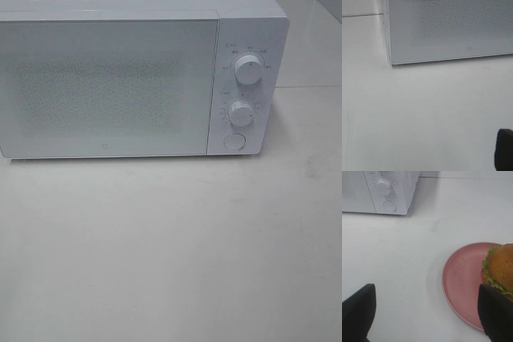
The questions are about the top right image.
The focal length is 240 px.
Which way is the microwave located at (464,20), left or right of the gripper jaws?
right
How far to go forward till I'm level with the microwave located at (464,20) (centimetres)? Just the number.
38.4
